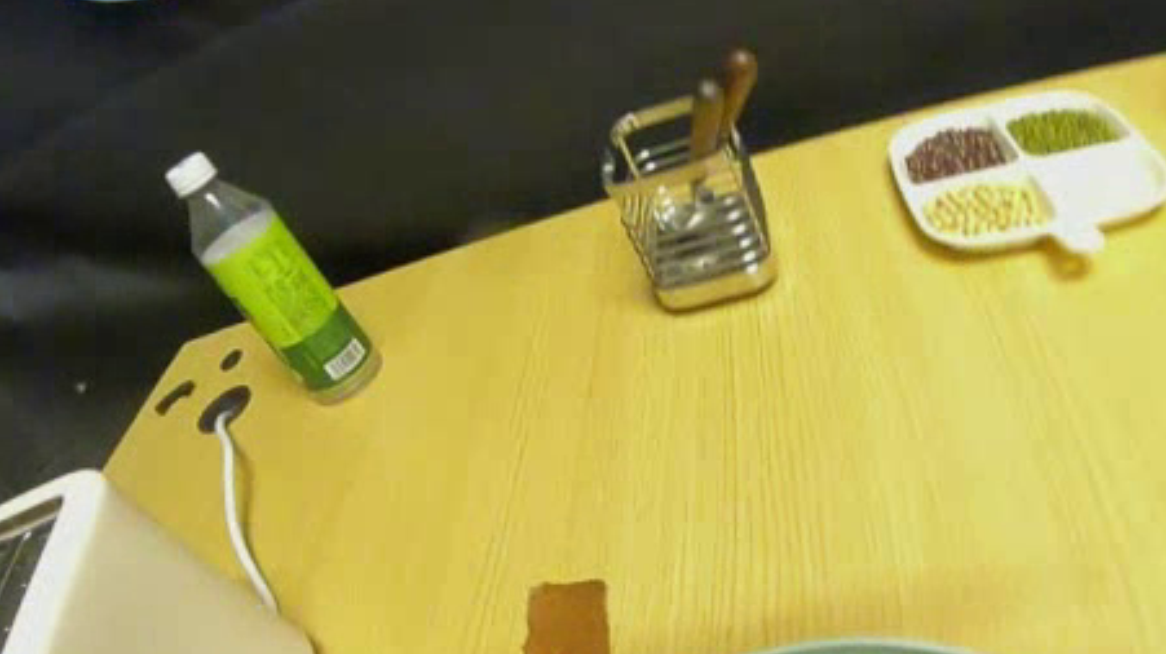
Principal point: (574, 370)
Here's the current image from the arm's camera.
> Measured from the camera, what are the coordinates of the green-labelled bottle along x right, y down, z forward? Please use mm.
-189, -62, 523
